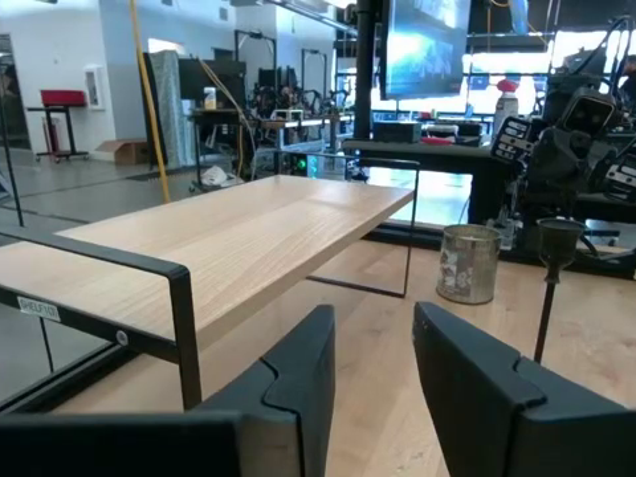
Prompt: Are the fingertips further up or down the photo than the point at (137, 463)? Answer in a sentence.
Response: In the photo, the fingertips appear further up.

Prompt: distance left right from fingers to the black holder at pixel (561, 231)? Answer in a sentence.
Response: Lining my fingers up with the black holder at pixel (561, 231) takes a sideways move of 151 millimeters right.

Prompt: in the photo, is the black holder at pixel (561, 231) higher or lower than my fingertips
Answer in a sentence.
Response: The black holder at pixel (561, 231) is higher in the photo.

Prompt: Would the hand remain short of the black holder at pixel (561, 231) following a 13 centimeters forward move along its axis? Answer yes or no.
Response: yes

